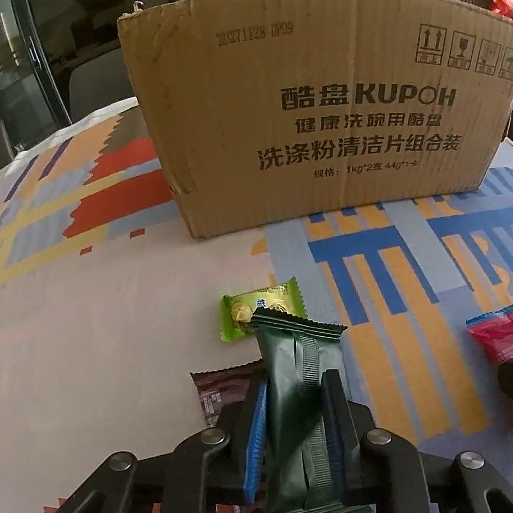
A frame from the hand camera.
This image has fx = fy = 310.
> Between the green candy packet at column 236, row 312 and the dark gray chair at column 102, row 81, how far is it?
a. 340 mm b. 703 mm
b
